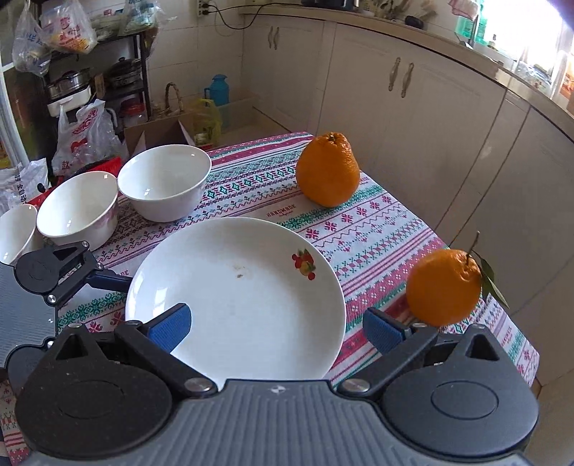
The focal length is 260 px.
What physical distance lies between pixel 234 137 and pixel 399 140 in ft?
3.334

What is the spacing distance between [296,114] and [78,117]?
3.601 ft

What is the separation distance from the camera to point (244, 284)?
10.08 inches

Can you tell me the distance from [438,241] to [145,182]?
39.7cm

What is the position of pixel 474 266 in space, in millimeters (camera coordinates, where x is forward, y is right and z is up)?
(198, 181, -18)

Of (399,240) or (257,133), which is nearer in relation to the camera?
(399,240)

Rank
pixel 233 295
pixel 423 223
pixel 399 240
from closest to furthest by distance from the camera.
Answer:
pixel 233 295 → pixel 399 240 → pixel 423 223

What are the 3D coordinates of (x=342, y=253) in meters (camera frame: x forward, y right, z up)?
(0.294, 0.073, -0.008)

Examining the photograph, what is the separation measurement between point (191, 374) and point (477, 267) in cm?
24.9

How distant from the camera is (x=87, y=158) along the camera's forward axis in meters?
0.861

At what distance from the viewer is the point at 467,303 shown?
7.75 inches

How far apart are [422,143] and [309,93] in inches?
25.30

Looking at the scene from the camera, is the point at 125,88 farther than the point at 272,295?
Yes

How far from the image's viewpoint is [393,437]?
0.117 ft

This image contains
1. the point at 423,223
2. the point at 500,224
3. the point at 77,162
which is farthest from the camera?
the point at 77,162

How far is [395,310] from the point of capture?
0.252 meters

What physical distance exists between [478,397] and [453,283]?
19.5cm

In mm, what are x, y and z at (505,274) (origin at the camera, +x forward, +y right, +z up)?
(667, 782, -95)

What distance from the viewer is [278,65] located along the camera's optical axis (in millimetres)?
1252

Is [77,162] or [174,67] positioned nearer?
[77,162]

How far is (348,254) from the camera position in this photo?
294mm

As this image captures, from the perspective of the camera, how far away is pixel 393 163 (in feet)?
3.128

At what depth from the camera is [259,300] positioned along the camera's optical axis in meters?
0.247
